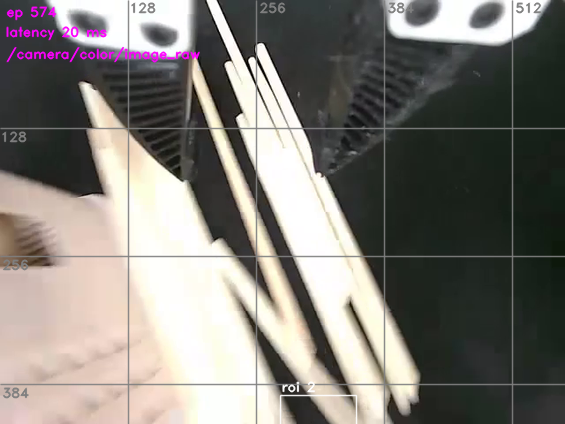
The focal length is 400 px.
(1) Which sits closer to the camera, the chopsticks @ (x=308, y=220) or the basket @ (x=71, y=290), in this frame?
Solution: basket
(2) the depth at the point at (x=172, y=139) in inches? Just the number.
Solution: 4.3
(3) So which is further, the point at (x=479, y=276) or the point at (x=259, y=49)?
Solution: point at (x=259, y=49)
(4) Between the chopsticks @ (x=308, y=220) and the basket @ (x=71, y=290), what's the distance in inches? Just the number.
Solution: 4.2
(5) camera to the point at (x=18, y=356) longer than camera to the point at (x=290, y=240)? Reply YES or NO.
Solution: NO.
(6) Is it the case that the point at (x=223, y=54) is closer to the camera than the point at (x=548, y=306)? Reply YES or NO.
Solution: NO.
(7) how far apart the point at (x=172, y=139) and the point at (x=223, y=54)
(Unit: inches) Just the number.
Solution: 5.1
